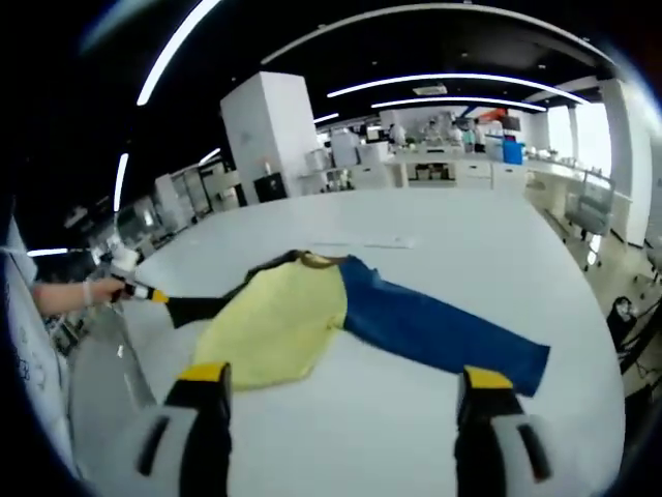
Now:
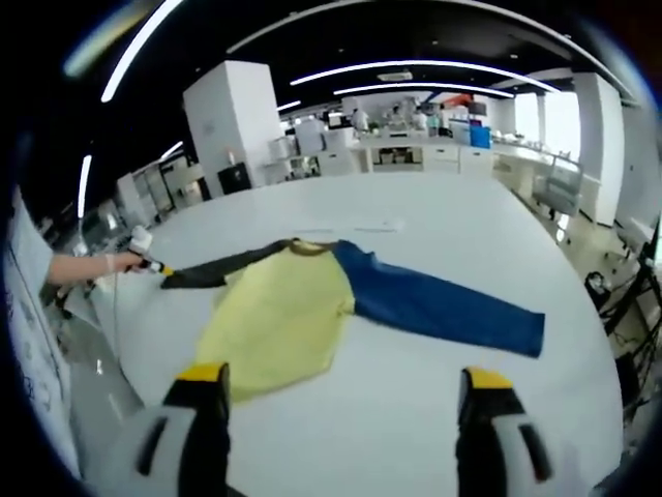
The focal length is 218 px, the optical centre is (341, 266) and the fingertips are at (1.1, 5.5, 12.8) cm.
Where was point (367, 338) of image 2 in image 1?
[350, 353]
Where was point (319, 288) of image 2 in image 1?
[317, 300]
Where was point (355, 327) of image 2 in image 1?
[342, 343]
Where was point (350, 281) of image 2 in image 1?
[347, 296]
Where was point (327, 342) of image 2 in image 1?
[311, 352]
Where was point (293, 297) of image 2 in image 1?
[291, 306]
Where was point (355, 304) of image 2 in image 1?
[345, 320]
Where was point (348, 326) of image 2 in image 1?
[335, 340]
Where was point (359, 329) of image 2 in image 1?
[346, 345]
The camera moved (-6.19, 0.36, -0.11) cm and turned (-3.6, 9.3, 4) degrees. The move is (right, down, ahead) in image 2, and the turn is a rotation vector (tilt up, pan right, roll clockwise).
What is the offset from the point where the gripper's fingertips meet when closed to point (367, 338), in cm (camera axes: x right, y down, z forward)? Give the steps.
Match in image 1: (350, 353)
Lens distortion: small
Corrected for the turn = (350, 353) rotated by (3.6, -9.3, -4) degrees = (320, 338)
Shift in x = 320 - 367 = -47 px
Pixels from centre = 320 - 341 = -21 px
Depth = (focal length × move right - pixels from centre × move ahead) / shift = (218 × (-6.19) - (-21) × (-0.11)) / (-47) = (-1349.42 - 2.31) / (-47) = -1351.73 / (-47) = 28.8 cm
Right of the camera ≈ 3.7 cm
Down from the camera ≈ 9.8 cm
Offset = (right, down, depth) - fingertips = (3.7, 9.8, 28.8) - (1.1, 5.5, 12.8) = (2.6, 4.3, 16.0) cm
Between the fingers? no
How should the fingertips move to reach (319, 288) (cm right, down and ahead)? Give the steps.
Match in image 1: (317, 300)
Lens distortion: small
Corrected for the turn = (317, 300) rotated by (3.6, -9.3, -4) degrees = (283, 290)
Shift in x = 283 - 319 = -36 px
Pixels from centre = 283 - 341 = -58 px
Depth = (focal length × move right - pixels from centre × move ahead) / shift = (218 × (-6.19) - (-58) × (-0.11)) / (-36) = (-1349.42 - 6.38) / (-36) = -1355.8 / (-36) = 37.7 cm
Right of the camera = (x - centre x) × depth / focal length = (319 - 341) × 37.7 / 218 = -3.8 cm
Down from the camera = (y - centre y) × depth / focal length = (288 - 266) × 37.7 / 218 = 3.8 cm
Offset = (right, down, depth) - fingertips = (-3.8, 3.8, 37.7) - (1.1, 5.5, 12.8) = (-4.9, -1.7, 24.9) cm
Between the fingers? no
